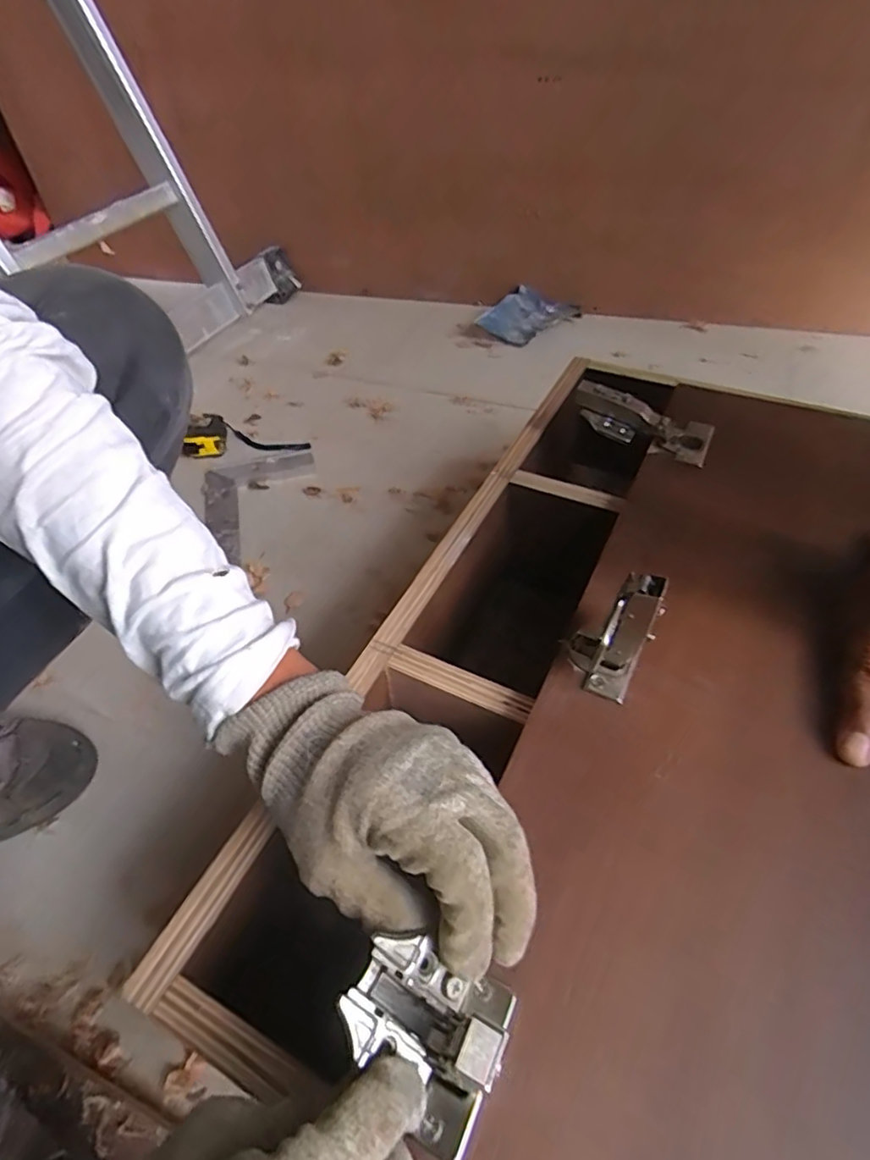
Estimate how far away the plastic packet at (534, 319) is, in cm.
101.4
